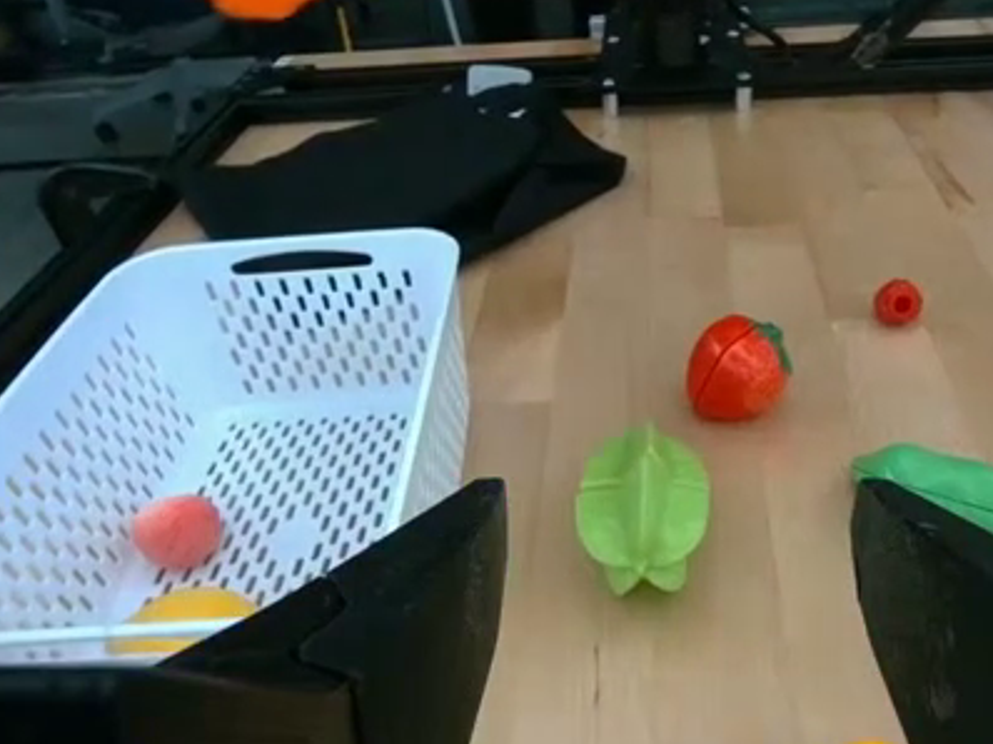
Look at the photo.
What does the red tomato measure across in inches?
1.7
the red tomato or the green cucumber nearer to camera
green cucumber
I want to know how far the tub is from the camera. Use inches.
14.2
